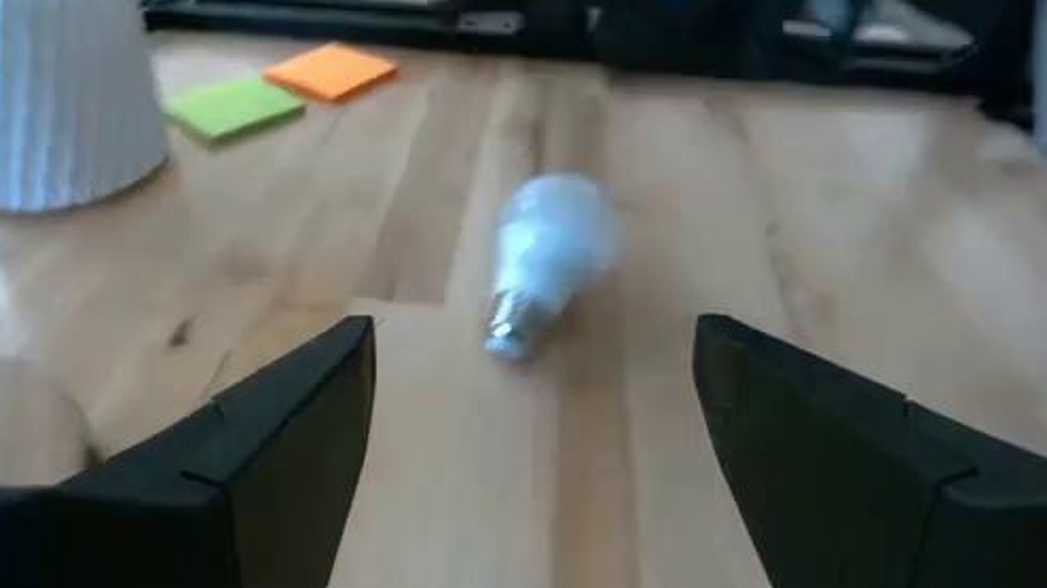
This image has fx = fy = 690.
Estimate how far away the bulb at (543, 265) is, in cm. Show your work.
Real size ≈ 4.9 cm
Endpoints: (497, 261), (604, 271)
Size in pixels = √((604 - 497)² + (271 - 261)²) = 107 px
Distance = focal length · real size / size in pixels = 690 · 4.9 / 107 = 31.6 cm
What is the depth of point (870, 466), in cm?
6.6
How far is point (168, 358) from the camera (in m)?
0.30
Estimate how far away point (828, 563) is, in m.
0.07
